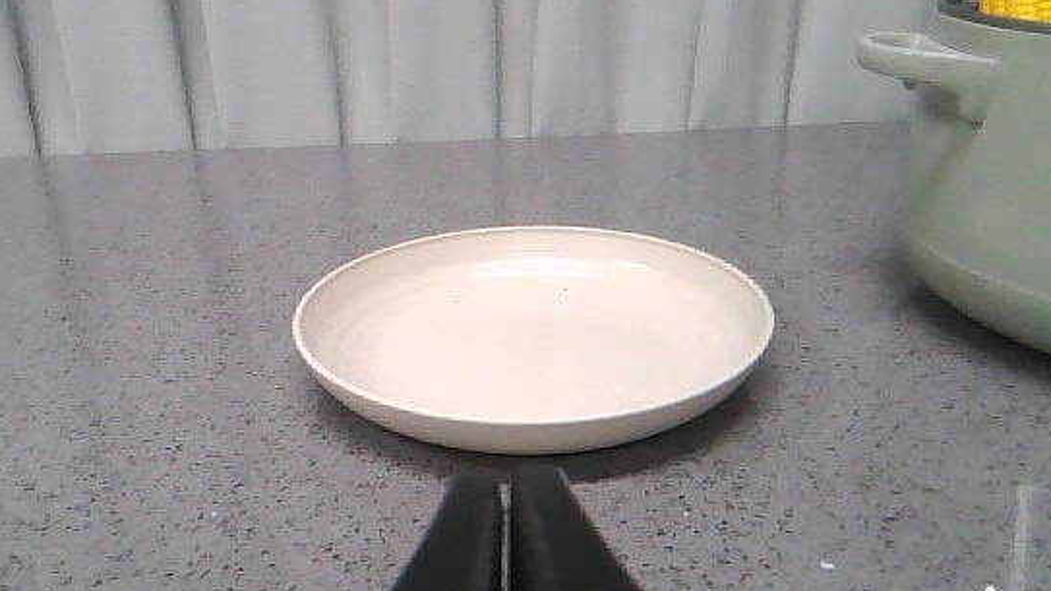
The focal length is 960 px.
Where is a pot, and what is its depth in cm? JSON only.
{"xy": [1022, 204], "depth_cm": 36.3}
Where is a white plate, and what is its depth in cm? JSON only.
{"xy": [529, 340], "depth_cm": 41.5}
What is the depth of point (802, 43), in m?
0.781
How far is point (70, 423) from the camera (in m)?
0.377
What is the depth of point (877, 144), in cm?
74.0
